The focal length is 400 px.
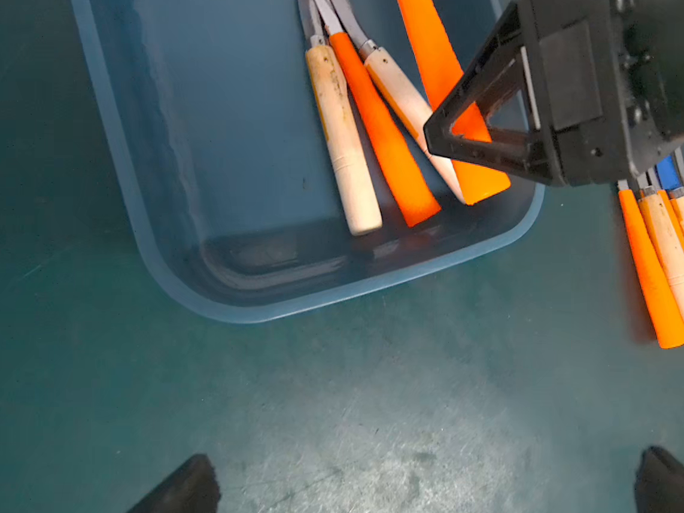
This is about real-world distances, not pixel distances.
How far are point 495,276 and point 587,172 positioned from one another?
0.21 m

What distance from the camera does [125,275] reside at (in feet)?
0.91

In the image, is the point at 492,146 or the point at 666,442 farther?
the point at 666,442

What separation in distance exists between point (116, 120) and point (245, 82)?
111mm

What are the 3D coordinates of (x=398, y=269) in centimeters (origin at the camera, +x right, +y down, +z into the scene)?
(3.5, 0.7, 23.4)

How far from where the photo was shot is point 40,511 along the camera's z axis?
0.830ft

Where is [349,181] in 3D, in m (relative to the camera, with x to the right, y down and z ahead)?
(0.008, -0.049, 0.285)

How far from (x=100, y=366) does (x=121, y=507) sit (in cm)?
7.7

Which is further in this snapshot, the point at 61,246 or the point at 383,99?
the point at 383,99

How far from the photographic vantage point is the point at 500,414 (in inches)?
12.07

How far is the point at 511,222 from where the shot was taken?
26.0cm

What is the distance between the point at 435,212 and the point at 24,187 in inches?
10.11

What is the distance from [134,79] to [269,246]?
126mm

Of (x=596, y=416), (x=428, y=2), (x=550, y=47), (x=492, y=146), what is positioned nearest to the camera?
(x=550, y=47)

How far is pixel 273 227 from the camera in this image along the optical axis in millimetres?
294

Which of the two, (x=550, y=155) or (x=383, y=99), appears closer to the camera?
(x=550, y=155)

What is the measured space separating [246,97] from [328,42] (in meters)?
0.07

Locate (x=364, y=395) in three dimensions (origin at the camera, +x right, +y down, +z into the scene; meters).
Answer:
(0.018, 0.094, 0.291)

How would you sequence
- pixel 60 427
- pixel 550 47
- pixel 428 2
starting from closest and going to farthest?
pixel 550 47 → pixel 428 2 → pixel 60 427

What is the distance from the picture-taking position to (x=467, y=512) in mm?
291

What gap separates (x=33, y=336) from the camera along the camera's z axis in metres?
0.26

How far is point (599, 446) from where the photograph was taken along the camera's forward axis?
0.32 metres

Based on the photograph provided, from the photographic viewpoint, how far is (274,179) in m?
0.30
